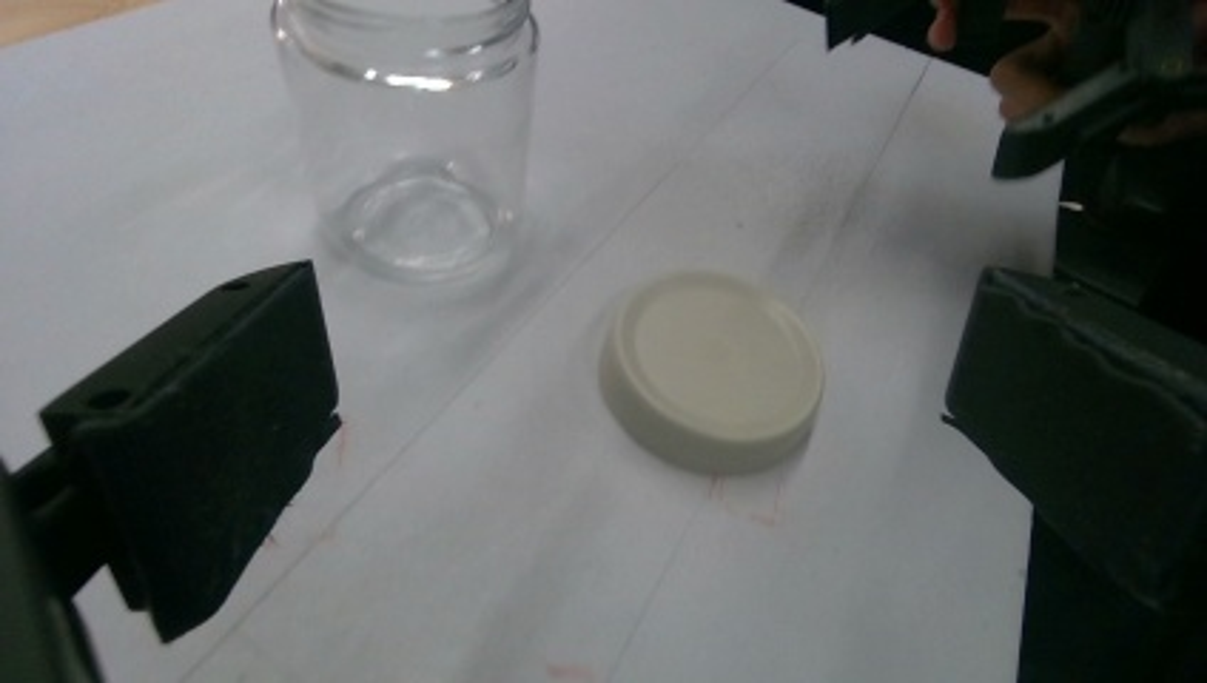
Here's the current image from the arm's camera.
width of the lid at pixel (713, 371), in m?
0.08 meters

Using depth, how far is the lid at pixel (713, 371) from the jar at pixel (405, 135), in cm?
13 centimeters

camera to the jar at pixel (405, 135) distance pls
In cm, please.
20 centimeters

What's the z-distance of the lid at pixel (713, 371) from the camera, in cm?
22 centimeters

